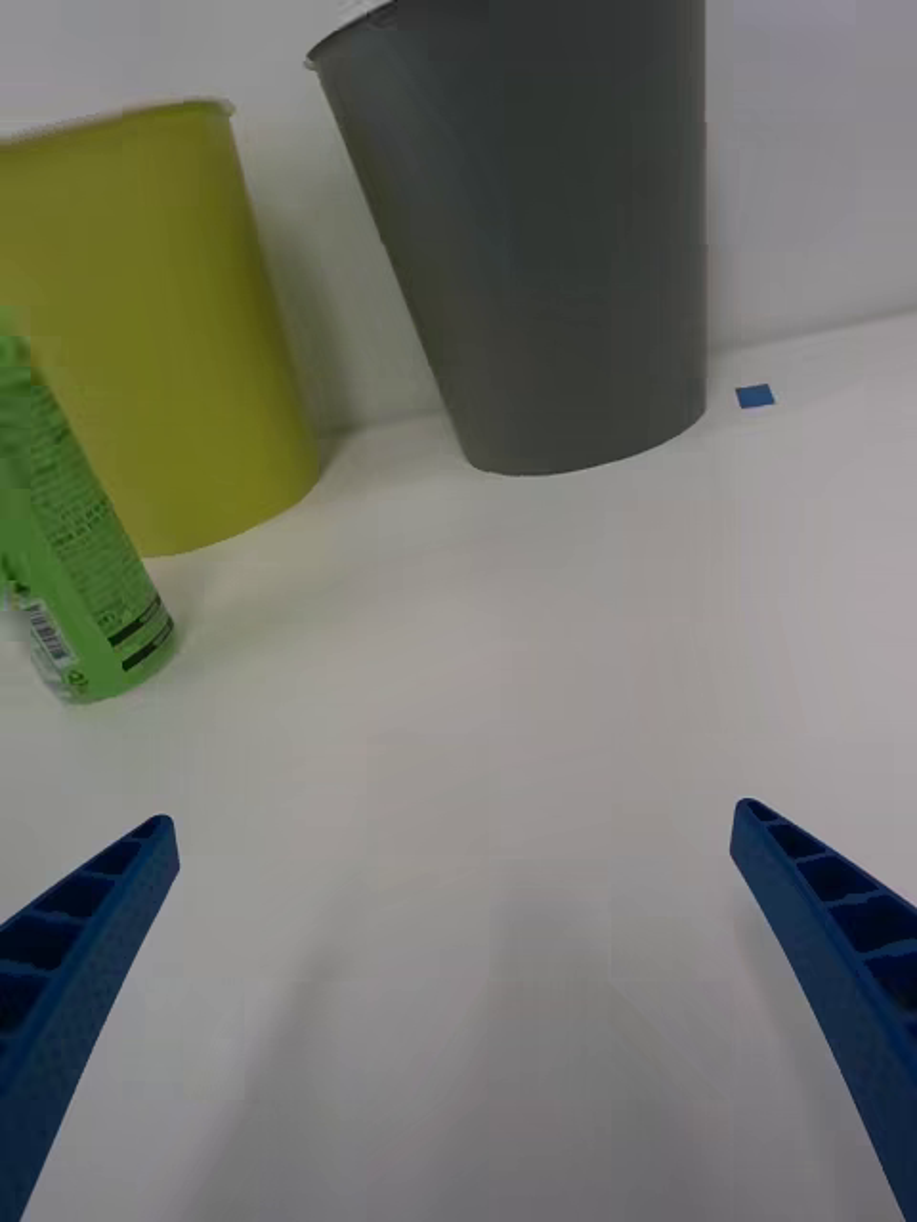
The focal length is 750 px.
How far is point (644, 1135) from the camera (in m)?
0.143
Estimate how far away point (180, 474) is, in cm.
45.7
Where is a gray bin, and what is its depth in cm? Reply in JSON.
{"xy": [543, 214], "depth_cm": 35.2}
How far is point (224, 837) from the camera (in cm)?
24.5
